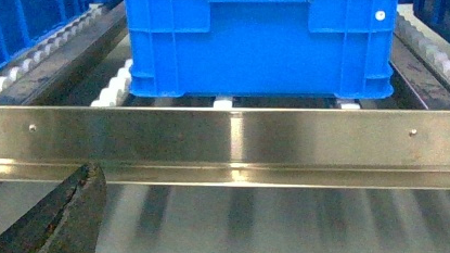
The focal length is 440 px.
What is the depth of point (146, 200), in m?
0.835
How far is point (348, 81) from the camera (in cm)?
50.9
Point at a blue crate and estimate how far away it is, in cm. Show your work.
Location: (284, 10)
Opposite edges: (126, 10), (394, 13)
Size in the image = √((394 - 126)² + (13 - 10)²) = 268 px
Physical size ≈ 29.4 cm
Depth = focal length × physical size / size in the image = 440 × 29.4 / 268 = 48.3 cm
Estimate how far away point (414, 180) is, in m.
0.481
